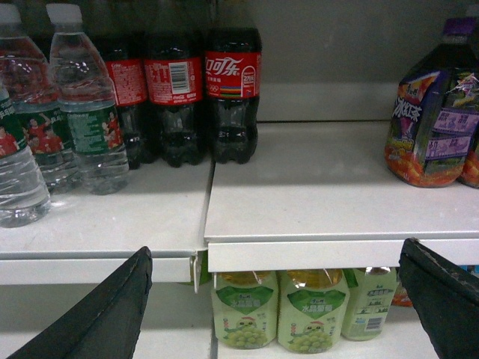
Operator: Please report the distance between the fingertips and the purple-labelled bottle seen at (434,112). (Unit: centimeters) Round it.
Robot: 36 centimeters away.
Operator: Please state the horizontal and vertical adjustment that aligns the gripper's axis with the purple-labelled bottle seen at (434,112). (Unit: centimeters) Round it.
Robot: Move 21 centimeters to the right and 3 centimeters down.
